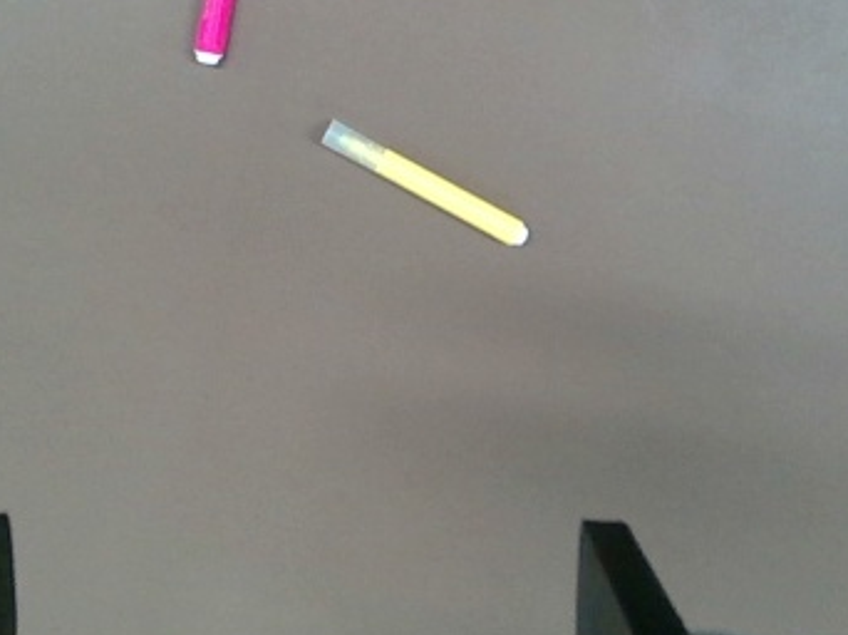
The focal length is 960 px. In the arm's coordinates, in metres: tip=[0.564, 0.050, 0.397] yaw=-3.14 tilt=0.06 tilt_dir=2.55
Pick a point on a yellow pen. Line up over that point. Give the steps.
Yellow pen: pixel (350, 142)
Spot straight below the gripper: (312, 196)
Gap right in the picture: about 0.023 m
Gap up in the picture: about 0.031 m
Picture right, in the arm's axes = (cos(yaw), sin(yaw)) = (cos(-3.14), sin(-3.14)) = (-1.000, -0.002)
Picture up, in the arm's axes = (-sin(yaw), cos(yaw)) = (0.002, -1.000)
Move = gap right * picture right + gap up * picture up = 0.023 * (-1.000, -0.002) + 0.031 * (0.002, -1.000) = (-0.023, -0.031) m
Goal = tip + move = (0.564, 0.050) + (-0.023, -0.031) = (0.541, 0.019) m
Distance to move = sqrt((-0.023)^2 + (-0.031)^2) = 0.039 m
Lined up already (within 0.02 m)? 0.039 >= 0.02, so no
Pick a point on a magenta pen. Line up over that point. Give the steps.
Magenta pen: pixel (212, 31)
Spot straight below the gripper: (312, 196)
Gap right in the picture: about -0.054 m
Gap up in the picture: about 0.095 m
Picture right, in the arm's axes = (cos(yaw), sin(yaw)) = (cos(-3.14), sin(-3.14)) = (-1.000, -0.002)
Picture up, in the arm's axes = (-sin(yaw), cos(yaw)) = (0.002, -1.000)
Move = gap right * picture right + gap up * picture up = -0.054 * (-1.000, -0.002) + 0.095 * (0.002, -1.000) = (0.054, -0.095) m
Goal = tip + move = (0.564, 0.050) + (0.054, -0.095) = (0.618, -0.045) m
Distance to move = sqrt(0.054^2 + (-0.095)^2) = 0.109 m
Lined up already (within 0.02 m)? 0.109 >= 0.02, so no
